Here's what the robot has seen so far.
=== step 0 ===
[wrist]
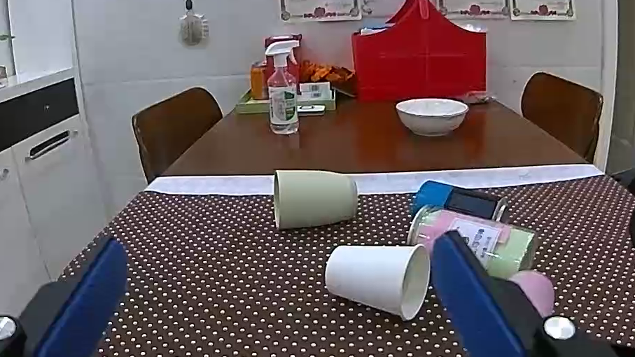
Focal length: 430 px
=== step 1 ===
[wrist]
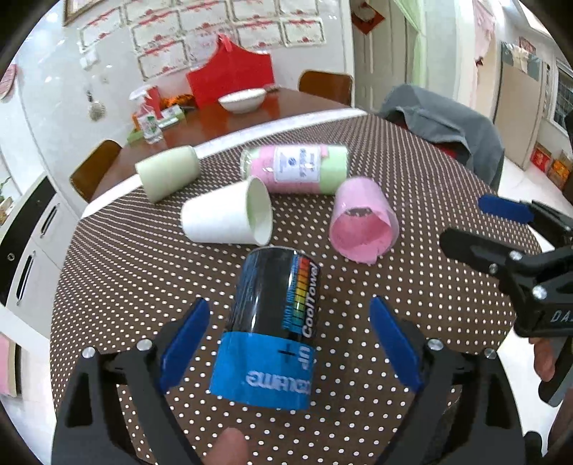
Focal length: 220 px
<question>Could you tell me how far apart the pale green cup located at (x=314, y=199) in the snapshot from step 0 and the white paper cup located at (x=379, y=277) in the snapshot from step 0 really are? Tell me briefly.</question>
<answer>About 191 mm.</answer>
